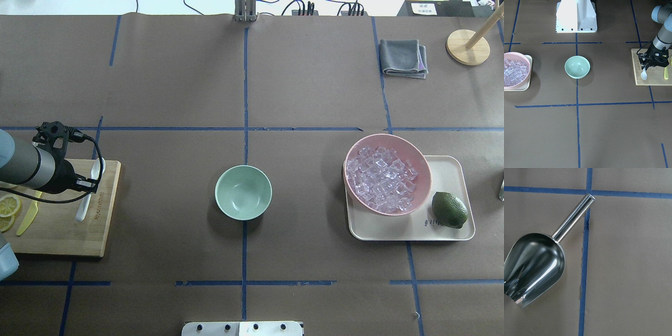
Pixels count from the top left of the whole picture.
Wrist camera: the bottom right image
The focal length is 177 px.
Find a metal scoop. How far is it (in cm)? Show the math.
Position in the image: (531, 268)
Edge pixels: (508, 295), (592, 195)
Span in the image = √((592 - 508)² + (295 - 195)²) = 131 px
Actual span ≈ 23.1 cm
Distance from the camera = focal length · actual span / span in the image = 177 · 23.1 / 131 = 31.2 cm
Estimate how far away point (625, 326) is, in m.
0.34
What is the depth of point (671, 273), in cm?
34.5
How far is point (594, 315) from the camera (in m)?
0.35
